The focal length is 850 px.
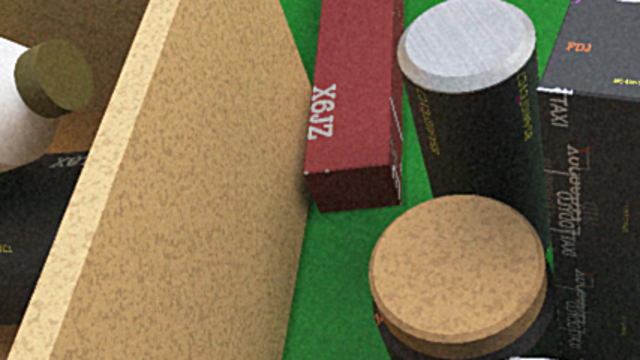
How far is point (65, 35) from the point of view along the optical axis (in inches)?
18.13

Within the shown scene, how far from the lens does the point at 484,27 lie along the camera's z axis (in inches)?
12.72

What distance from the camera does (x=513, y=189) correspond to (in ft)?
1.166

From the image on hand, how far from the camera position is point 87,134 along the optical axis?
1.723 feet

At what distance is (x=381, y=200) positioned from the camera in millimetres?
448

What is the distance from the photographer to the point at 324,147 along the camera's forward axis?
0.443 m
